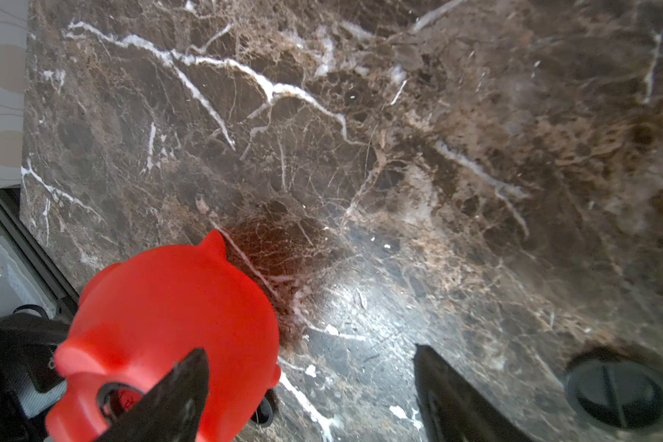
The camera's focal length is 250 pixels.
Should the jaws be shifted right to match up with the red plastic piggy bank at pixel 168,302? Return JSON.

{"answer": false}

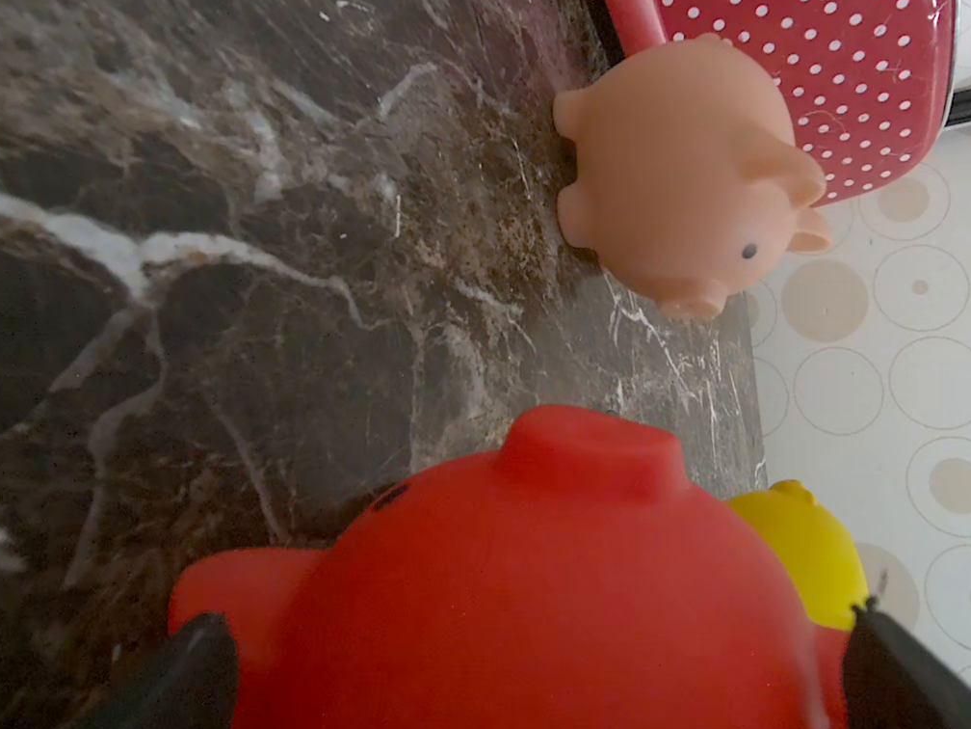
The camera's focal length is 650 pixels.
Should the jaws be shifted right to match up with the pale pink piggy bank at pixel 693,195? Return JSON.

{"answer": true}

